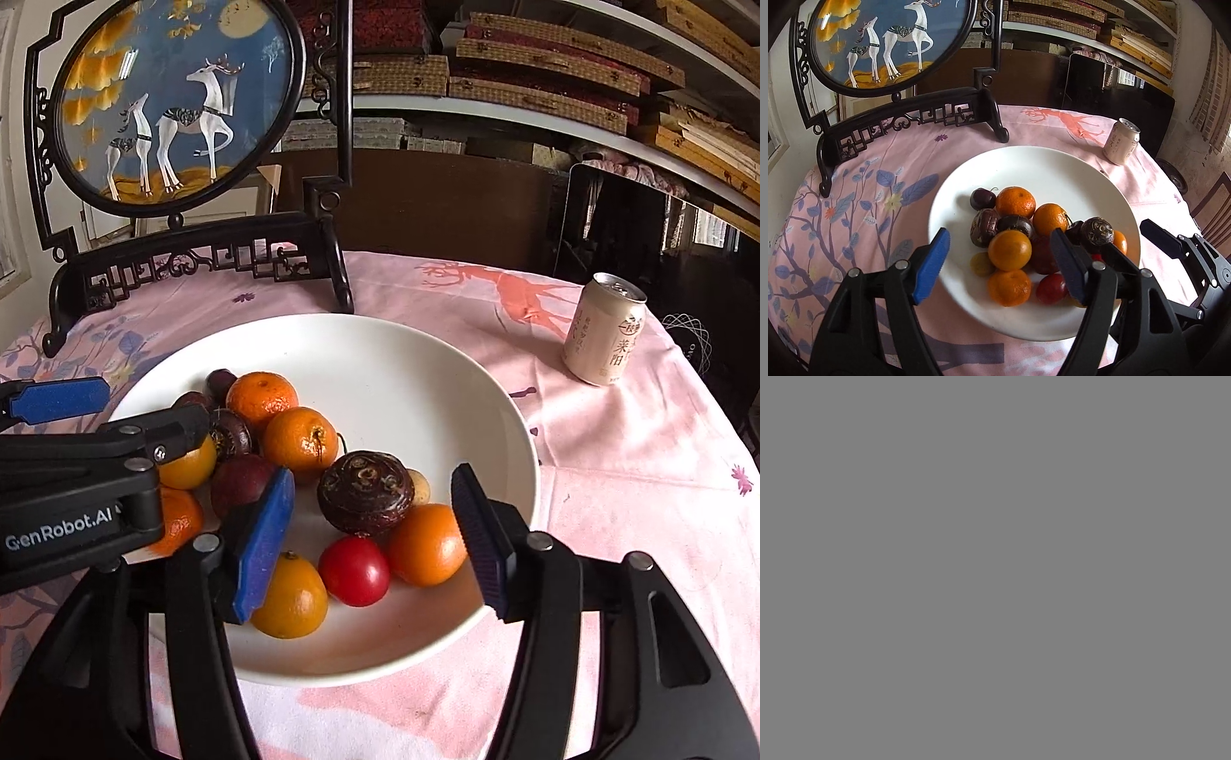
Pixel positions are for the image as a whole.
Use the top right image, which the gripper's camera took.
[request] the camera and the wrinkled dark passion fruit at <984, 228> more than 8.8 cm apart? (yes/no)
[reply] yes
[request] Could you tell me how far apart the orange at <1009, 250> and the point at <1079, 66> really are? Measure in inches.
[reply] ~39.9 in
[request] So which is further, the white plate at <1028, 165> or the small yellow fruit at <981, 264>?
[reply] the white plate
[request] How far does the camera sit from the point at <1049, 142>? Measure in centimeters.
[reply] ~35.3 cm
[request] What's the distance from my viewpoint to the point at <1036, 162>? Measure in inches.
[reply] ~10.5 in
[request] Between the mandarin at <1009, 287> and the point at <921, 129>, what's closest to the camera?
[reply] the mandarin at <1009, 287>
